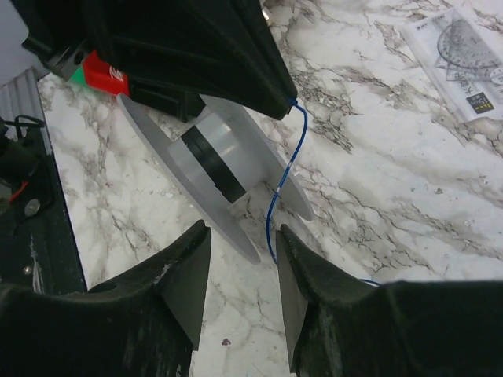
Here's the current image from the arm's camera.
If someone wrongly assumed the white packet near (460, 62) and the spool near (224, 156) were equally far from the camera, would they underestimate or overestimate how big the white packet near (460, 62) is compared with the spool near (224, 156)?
underestimate
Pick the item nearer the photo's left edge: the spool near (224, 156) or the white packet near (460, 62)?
the spool
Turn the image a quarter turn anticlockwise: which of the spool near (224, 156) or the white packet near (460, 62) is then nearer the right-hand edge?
the spool
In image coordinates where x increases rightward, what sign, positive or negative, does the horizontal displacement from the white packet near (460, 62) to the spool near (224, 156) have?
negative
